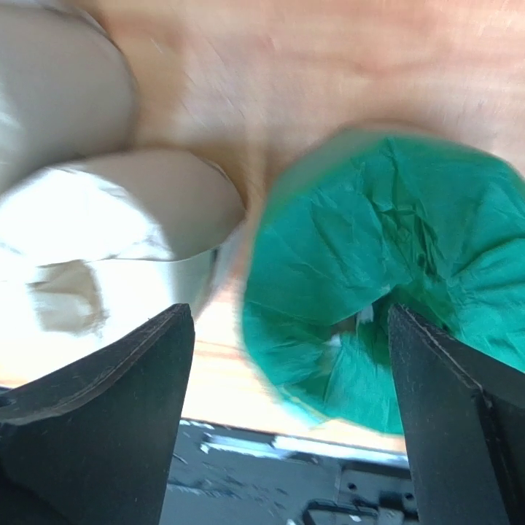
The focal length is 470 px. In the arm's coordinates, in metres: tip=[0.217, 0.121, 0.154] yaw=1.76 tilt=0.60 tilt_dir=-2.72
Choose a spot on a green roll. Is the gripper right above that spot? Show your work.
Green roll: pixel (399, 235)
Going straight down, the gripper lands at: (292, 304)
Offset right in the image ~ 0.034 m
Offset up in the image ~ 0.024 m
Image right, in the arm's axes = (cos(yaw), sin(yaw)) = (cos(1.76), sin(1.76)) = (-0.188, 0.982)
Image up, in the arm's axes = (-sin(yaw), cos(yaw)) = (-0.982, -0.188)
Move = offset right * image right + offset up * image up = 0.034 * (-0.188, 0.982) + 0.024 * (-0.982, -0.188) = (-0.030, 0.029) m
New position = tip + move = (0.217, 0.121) + (-0.030, 0.029) = (0.187, 0.150) m
Length of the move = sqrt((-0.030)**2 + 0.029**2) = 0.042 m
Lined up (within 0.02 m)? 0.042 >= 0.02, so no
